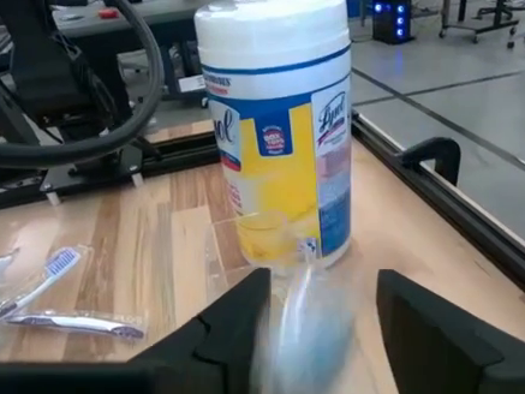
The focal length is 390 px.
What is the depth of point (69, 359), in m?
0.298
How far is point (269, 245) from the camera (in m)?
0.320
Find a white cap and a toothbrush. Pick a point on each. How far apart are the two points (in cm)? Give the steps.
White cap: pixel (256, 34), depth: about 23.6 cm
Toothbrush: pixel (72, 323), depth: about 31.5 cm
Gap in the image plane: about 25.1 cm
Depth gap = 31.5 - 23.6 = 7.9 cm
Straight-line distance = sqrt(gap in the image plane^2 + depth gap^2) = sqrt(25.1^2 + 7.9^2) = 26.3 cm
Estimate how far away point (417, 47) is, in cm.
426.6
